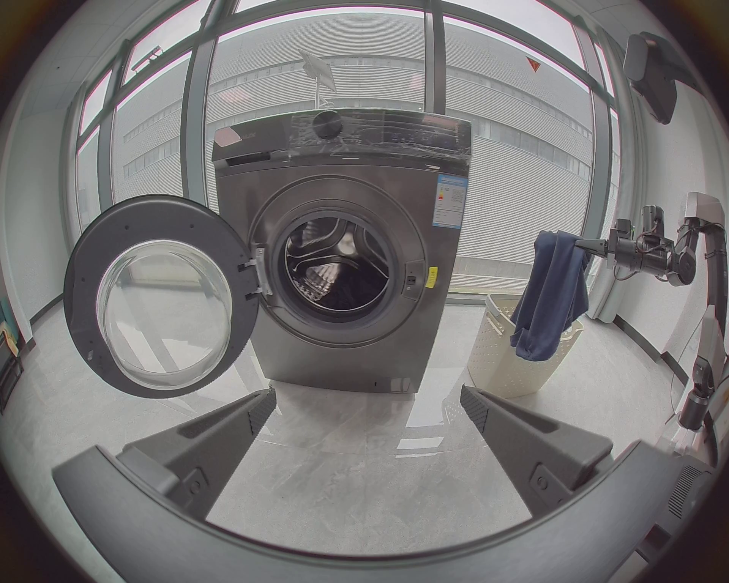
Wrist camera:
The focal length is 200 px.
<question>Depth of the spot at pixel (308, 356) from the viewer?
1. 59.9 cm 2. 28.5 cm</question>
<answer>1.</answer>
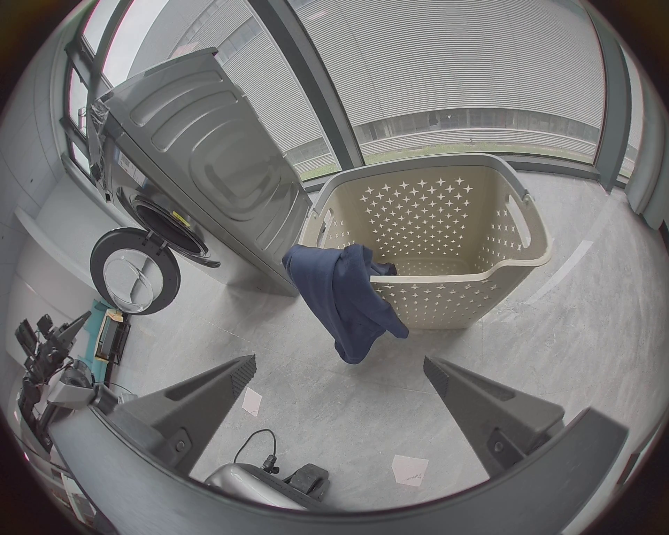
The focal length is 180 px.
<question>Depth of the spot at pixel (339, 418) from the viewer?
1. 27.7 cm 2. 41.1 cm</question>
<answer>2.</answer>
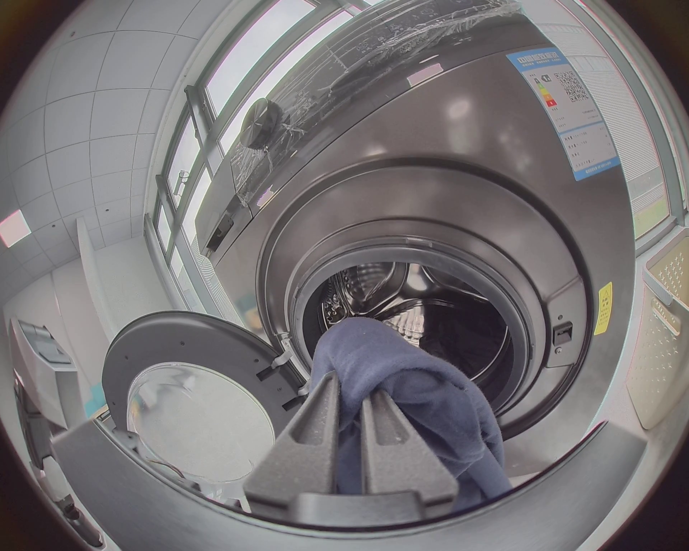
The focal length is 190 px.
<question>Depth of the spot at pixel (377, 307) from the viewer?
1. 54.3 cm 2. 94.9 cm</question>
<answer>1.</answer>
